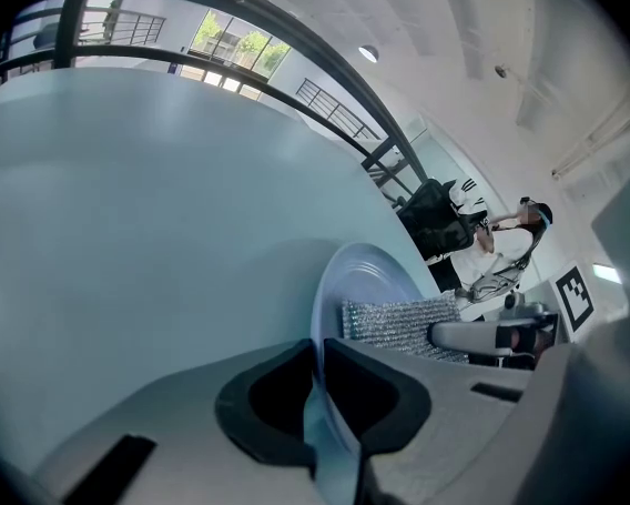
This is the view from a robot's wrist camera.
What depth does the camera see the point at <389, 322> at?
Somewhere near 5.6 inches.

What depth does the camera see the point at <246, 212> at?
Somewhere near 6.7 inches.

What depth does the camera see the point at <416, 211> at?
Somewhere near 41.6 inches.

What depth does the camera see the point at <294, 209> at?
Somewhere near 8.8 inches.

What depth does the camera see the point at <424, 276> at?
Somewhere near 18.7 inches.

What depth does the camera see the point at <342, 228> at?
Somewhere near 11.1 inches.

